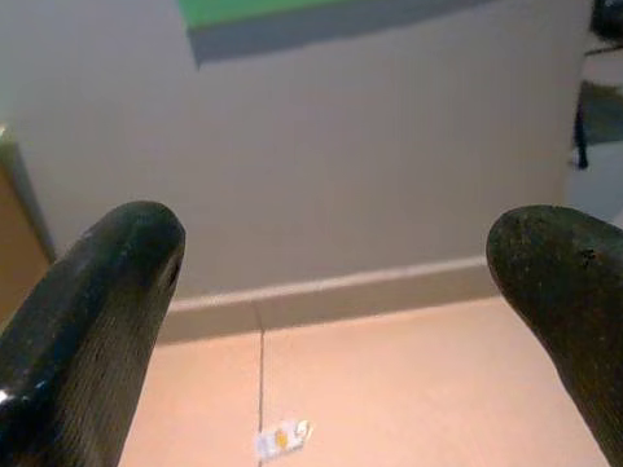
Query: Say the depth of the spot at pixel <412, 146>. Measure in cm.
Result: About 82.7 centimeters
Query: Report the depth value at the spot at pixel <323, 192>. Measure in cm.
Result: About 85.9 centimeters
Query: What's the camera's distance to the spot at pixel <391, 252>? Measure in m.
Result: About 0.936 meters
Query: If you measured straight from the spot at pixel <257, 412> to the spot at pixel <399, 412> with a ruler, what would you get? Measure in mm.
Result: About 230 millimeters
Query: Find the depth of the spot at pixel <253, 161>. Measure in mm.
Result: About 822 millimeters
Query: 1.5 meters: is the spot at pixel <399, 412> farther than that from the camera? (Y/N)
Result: N
